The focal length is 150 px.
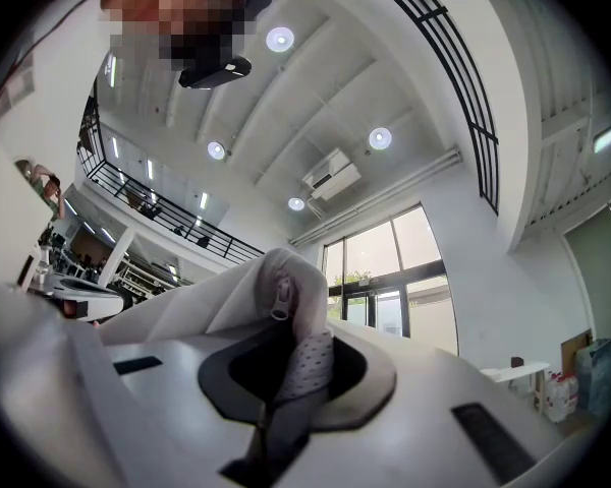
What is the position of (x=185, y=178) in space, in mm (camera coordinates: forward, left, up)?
(4655, 4476, 2460)

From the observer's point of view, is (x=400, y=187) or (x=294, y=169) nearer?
(x=400, y=187)

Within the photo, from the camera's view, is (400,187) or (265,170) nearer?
(400,187)

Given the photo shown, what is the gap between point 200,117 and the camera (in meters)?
3.88

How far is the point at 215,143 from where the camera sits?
3.46 m

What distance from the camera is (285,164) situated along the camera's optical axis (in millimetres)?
5115

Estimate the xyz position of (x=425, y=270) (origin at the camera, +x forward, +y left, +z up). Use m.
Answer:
(2.936, -2.690, -0.609)

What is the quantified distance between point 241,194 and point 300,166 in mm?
2641

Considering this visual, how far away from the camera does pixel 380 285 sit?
367.6cm

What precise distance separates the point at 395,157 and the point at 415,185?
1216mm

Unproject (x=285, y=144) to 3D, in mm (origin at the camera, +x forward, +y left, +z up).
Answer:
(4571, 658, 3296)

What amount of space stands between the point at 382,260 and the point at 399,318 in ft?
5.18

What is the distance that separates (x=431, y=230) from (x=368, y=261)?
189.8cm

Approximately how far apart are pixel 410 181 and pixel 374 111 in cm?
217.1

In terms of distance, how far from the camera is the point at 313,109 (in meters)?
3.55

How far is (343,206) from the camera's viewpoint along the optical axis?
212.69 inches

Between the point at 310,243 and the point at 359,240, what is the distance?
2168 mm

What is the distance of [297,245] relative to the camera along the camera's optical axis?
666.1cm

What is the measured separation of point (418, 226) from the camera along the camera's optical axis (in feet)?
11.50

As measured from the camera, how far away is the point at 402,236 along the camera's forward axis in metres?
3.78

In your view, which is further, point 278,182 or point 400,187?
point 278,182
